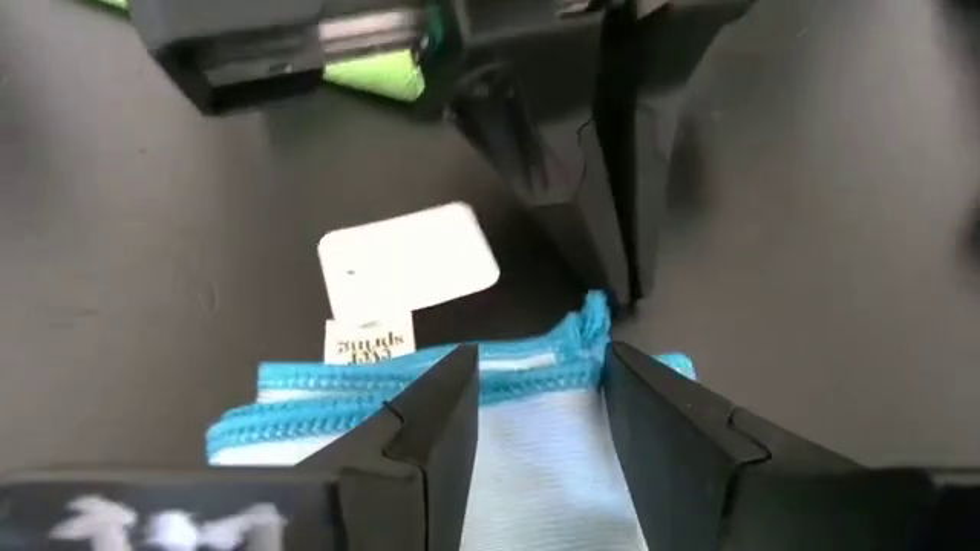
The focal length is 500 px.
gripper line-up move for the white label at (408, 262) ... Left 38 millimetres; up 5 millimetres.
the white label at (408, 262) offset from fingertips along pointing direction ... 54 millimetres.
